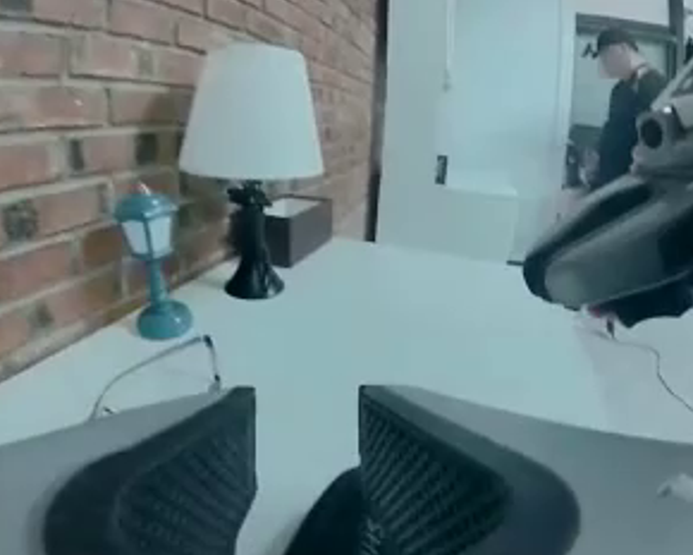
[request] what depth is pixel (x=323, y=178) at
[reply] The camera is 109.6 centimeters from pixel (x=323, y=178).
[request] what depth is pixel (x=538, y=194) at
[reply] The camera is 235.5 centimeters from pixel (x=538, y=194).
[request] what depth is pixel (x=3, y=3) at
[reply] The camera is 18.9 centimeters from pixel (x=3, y=3).
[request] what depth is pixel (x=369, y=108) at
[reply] The camera is 144.7 centimeters from pixel (x=369, y=108).
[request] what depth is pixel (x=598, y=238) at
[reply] The camera is 15.9 centimeters from pixel (x=598, y=238).
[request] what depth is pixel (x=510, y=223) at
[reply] The camera is 147.1 centimeters from pixel (x=510, y=223).
